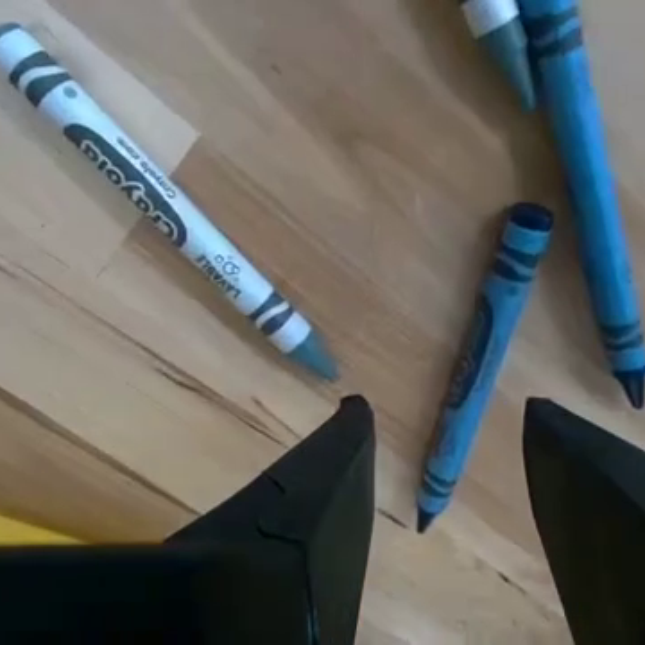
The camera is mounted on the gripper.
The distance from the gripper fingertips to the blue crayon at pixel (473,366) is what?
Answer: Around 0.023 m, I'd say.
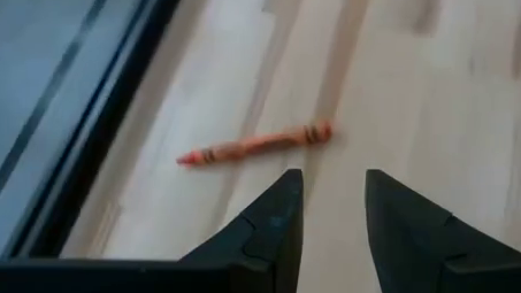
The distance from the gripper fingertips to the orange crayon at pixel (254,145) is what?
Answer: Around 0.107 m, I'd say.
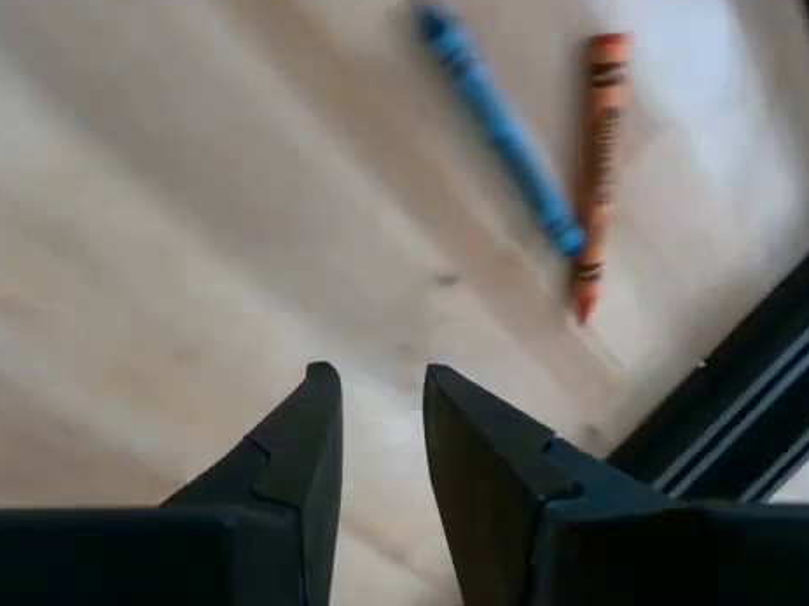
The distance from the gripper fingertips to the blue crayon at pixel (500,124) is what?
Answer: Around 0.086 m, I'd say.
